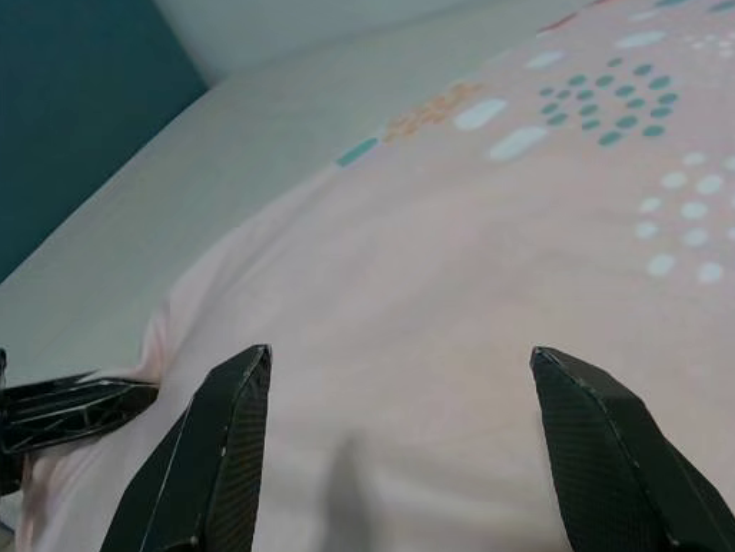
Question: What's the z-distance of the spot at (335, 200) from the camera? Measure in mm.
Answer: 276

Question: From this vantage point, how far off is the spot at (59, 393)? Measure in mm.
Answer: 284

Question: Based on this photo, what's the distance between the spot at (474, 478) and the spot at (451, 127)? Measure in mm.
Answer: 190

